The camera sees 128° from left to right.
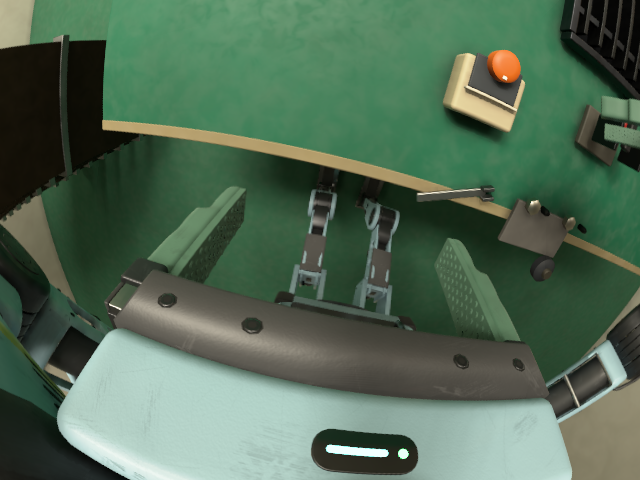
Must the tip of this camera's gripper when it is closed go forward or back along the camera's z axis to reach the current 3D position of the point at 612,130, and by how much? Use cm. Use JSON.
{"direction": "forward", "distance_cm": 4.9}

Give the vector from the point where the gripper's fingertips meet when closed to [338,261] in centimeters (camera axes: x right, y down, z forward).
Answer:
(9.3, 13.0, 150.5)

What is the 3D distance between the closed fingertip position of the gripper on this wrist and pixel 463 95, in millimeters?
369

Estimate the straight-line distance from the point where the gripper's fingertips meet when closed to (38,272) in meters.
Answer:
0.247

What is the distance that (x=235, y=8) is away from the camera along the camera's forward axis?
36.6cm

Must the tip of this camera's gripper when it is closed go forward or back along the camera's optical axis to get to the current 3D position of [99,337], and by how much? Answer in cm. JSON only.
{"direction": "forward", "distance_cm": 5.1}

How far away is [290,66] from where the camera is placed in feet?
1.378

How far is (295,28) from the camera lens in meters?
0.384

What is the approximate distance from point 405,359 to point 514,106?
489mm

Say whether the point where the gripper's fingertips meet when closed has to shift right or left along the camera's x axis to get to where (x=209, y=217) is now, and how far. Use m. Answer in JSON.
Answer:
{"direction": "left", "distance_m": 0.060}

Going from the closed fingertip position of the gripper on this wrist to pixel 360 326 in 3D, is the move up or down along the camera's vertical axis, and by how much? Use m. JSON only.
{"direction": "down", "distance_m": 0.026}

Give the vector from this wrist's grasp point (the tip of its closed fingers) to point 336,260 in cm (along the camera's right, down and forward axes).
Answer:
(8.1, 12.4, 150.3)

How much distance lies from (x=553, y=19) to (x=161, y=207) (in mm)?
1921

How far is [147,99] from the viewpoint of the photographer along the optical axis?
458 millimetres

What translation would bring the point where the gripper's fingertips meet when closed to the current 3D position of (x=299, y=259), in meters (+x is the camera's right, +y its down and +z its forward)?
(-0.134, 0.120, 1.524)

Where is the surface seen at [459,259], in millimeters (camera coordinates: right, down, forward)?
(69, 10, 130)

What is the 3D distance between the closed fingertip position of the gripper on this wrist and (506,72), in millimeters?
389

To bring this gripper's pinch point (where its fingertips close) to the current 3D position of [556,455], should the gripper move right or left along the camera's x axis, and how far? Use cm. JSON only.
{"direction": "right", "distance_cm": 4.0}

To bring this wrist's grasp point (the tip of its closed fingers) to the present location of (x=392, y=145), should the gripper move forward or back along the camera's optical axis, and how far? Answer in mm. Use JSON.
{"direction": "forward", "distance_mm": 325}

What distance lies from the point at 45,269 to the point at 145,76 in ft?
8.786
